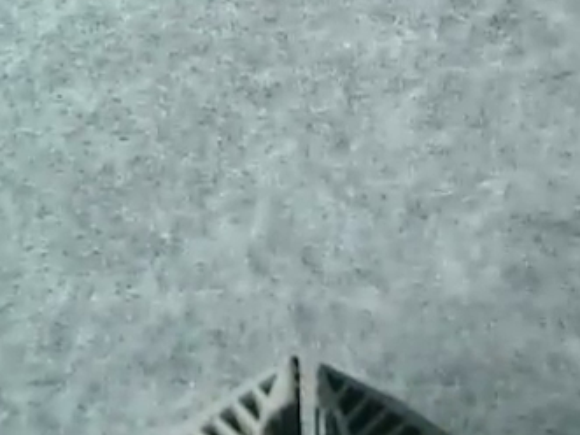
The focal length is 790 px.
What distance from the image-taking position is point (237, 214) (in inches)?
7.58

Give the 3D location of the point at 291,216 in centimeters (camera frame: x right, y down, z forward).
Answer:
(0.0, 0.0, 19.1)

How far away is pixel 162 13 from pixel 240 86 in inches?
1.22

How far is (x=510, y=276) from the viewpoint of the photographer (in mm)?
180

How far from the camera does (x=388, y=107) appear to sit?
0.199 meters

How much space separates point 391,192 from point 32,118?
0.092 m

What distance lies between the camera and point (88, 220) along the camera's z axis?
0.196 meters

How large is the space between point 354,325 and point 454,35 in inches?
3.20

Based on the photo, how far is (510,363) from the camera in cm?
17.3

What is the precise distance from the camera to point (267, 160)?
0.647 ft

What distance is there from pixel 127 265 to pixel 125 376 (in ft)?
0.085

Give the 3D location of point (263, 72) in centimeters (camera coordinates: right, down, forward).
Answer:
(-0.7, -3.7, 20.6)

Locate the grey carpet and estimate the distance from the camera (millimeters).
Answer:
(393,97), 200 millimeters

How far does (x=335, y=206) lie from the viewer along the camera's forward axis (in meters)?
0.191

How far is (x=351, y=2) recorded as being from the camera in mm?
212
